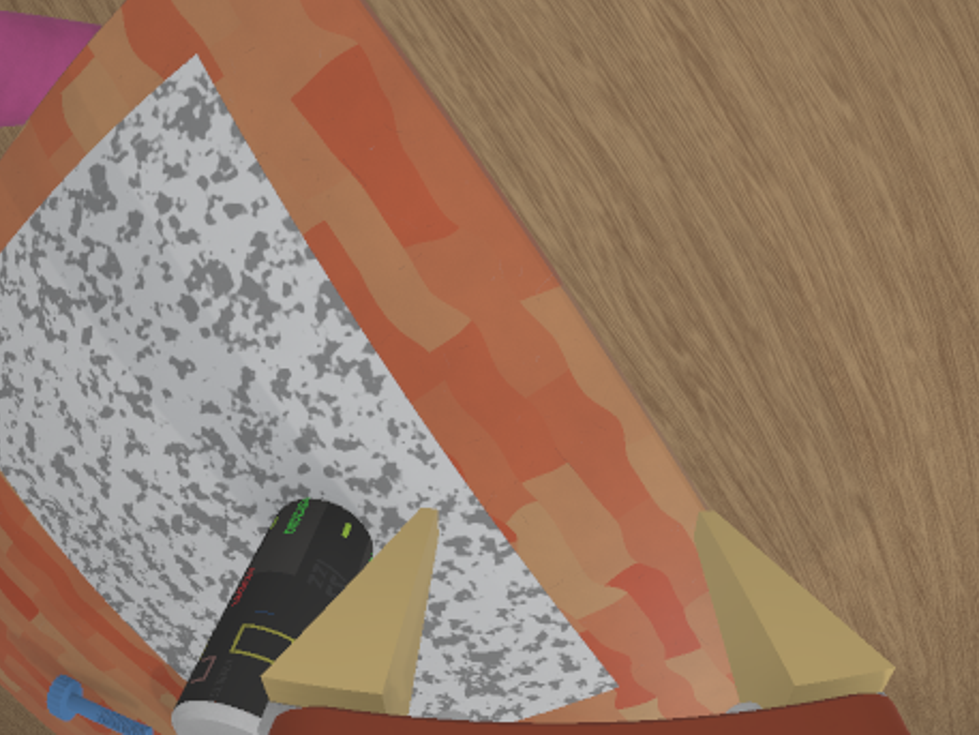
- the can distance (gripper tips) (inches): 6
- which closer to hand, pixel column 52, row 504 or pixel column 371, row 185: pixel column 371, row 185
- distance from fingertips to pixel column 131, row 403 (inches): 10
